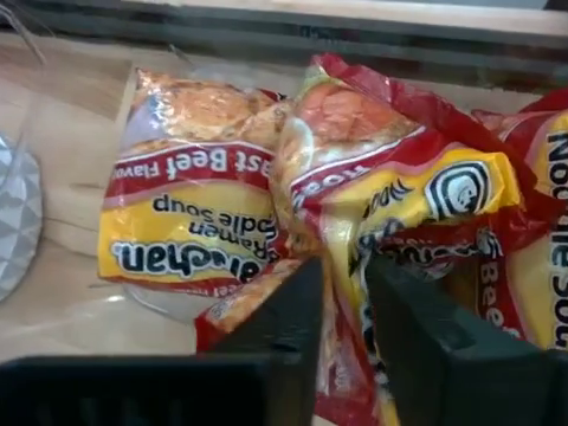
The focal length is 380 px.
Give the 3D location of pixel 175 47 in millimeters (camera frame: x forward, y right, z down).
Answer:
(244, -67, -103)

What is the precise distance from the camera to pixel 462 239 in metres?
0.110

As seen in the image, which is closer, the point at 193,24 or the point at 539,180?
the point at 539,180

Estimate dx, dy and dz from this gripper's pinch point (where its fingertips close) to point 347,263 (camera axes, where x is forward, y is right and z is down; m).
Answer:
(0.001, -0.002, -0.004)

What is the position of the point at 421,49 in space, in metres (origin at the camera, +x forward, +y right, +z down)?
(0.187, 0.069, -0.082)

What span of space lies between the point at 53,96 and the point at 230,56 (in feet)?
0.416

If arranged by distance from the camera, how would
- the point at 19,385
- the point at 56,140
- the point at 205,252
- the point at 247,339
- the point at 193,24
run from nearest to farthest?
the point at 19,385
the point at 247,339
the point at 205,252
the point at 193,24
the point at 56,140

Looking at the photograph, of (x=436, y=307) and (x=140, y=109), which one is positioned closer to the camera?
(x=436, y=307)

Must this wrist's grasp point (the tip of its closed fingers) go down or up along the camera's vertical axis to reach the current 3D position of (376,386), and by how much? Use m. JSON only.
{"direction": "down", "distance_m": 0.031}

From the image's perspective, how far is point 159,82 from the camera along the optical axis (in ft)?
0.642

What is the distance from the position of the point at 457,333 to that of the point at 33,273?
0.263 meters

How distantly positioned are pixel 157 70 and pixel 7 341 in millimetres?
191

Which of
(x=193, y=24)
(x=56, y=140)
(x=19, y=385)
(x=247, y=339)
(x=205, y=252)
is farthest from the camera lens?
(x=56, y=140)

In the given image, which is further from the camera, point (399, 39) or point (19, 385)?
point (399, 39)

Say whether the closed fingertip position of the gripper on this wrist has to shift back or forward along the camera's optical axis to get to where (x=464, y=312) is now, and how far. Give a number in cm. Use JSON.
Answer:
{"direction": "back", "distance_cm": 3.9}

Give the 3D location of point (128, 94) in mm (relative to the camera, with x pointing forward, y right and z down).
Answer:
(251, -98, -75)

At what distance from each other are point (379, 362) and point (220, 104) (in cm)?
13.5

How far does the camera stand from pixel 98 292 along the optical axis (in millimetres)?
236

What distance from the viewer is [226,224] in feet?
0.570

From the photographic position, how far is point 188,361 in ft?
0.119

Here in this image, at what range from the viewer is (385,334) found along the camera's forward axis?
0.088 m

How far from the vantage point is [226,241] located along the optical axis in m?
0.173

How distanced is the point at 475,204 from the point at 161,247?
0.132m

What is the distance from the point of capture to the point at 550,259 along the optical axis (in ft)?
0.316

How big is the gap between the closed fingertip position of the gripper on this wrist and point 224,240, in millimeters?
80

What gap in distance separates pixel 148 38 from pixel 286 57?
9.3cm

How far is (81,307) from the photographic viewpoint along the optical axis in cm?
23.8
